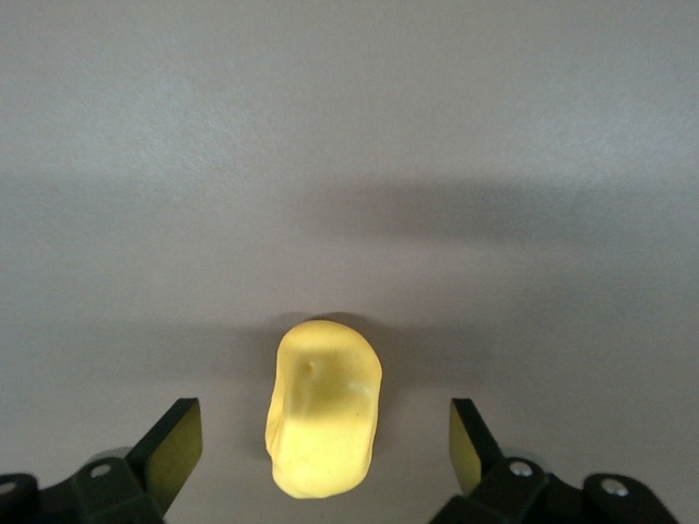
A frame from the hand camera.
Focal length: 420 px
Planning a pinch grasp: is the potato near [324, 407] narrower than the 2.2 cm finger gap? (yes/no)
No
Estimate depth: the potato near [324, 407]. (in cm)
18.5 cm from the camera.
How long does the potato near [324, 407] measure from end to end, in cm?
I'd guess 8.1 cm.
